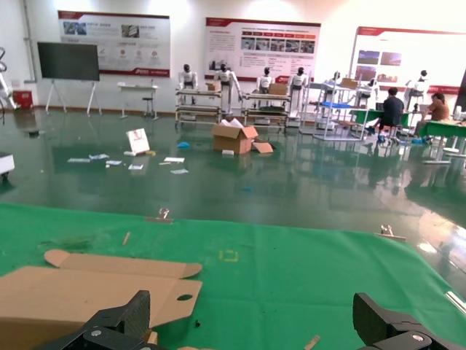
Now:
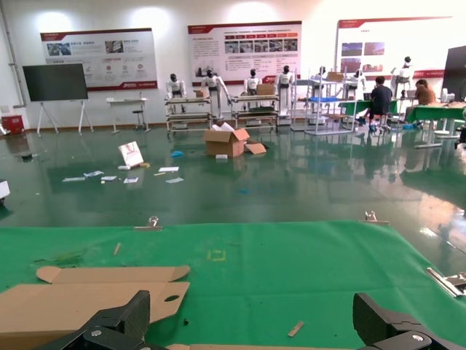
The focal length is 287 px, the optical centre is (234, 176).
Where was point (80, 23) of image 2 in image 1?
[98, 4]
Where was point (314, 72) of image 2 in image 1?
[328, 77]
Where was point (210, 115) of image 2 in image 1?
[220, 109]
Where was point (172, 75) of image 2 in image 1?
[186, 66]
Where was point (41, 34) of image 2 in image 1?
[59, 12]
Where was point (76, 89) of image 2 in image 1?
[88, 70]
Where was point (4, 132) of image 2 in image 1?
[14, 106]
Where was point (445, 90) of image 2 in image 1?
[459, 107]
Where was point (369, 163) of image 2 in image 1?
[373, 174]
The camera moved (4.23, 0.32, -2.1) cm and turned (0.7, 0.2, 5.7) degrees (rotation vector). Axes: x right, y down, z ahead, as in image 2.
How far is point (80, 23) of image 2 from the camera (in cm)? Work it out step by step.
In image 1: (98, 4)
Lens distortion: small
With the camera's turn undone = (98, 4) rotated by (-0.7, -0.2, -5.7) degrees = (82, 23)
Shift in x = 82 − 80 = 2 px, too small to triangulate
Depth by eye ≈ 566.3 cm
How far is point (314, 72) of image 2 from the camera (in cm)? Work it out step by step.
In image 1: (328, 77)
Lens distortion: small
With the camera's turn undone = (328, 77) rotated by (-0.7, -0.2, -5.7) degrees = (316, 72)
Shift in x = 316 − 314 = 2 px, too small to triangulate
Depth by eye ≈ 617.0 cm
